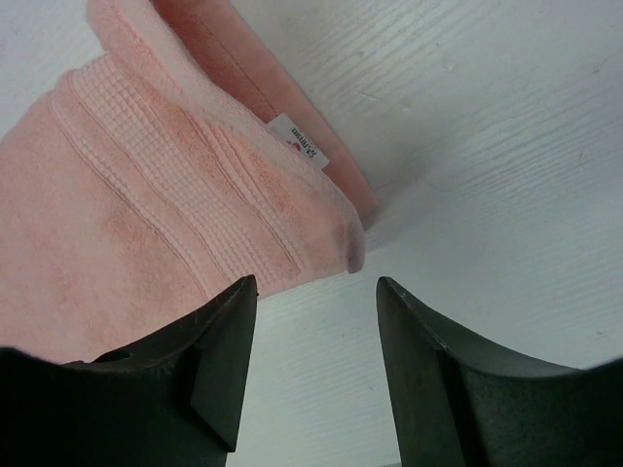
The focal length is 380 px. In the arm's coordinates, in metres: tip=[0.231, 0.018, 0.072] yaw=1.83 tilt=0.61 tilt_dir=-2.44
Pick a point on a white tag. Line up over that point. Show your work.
White tag: at (282, 125)
Going straight down, the gripper lands at: (351, 236)
Error right in the picture ≈ -0.033 m
Error up in the picture ≈ 0.057 m
Picture right, in the arm's axes = (cos(yaw), sin(yaw)) = (cos(1.83), sin(1.83)) = (-0.256, 0.967)
Picture up, in the arm's axes = (-sin(yaw), cos(yaw)) = (-0.967, -0.256)
Move = error right * picture right + error up * picture up = -0.033 * (-0.256, 0.967) + 0.057 * (-0.967, -0.256) = (-0.047, -0.047) m
Goal = tip + move = (0.231, 0.018) + (-0.047, -0.047) = (0.184, -0.029) m
Length of the move = sqrt((-0.047)^2 + (-0.047)^2) = 0.066 m
Lined up already (within 0.02 m)? 0.066 >= 0.02, so no
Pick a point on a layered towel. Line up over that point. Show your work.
Layered towel: at (152, 192)
Going straight down, the gripper lands at: (351, 236)
Error right in the picture ≈ -0.116 m
Error up in the picture ≈ 0.020 m
Picture right, in the arm's axes = (cos(yaw), sin(yaw)) = (cos(1.83), sin(1.83)) = (-0.256, 0.967)
Picture up, in the arm's axes = (-sin(yaw), cos(yaw)) = (-0.967, -0.256)
Move = error right * picture right + error up * picture up = -0.116 * (-0.256, 0.967) + 0.020 * (-0.967, -0.256) = (0.010, -0.117) m
Goal = tip + move = (0.231, 0.018) + (0.010, -0.117) = (0.241, -0.099) m
Length of the move = sqrt(0.010^2 + (-0.117)^2) = 0.117 m
Lined up already (within 0.02 m)? 0.117 >= 0.02, so no
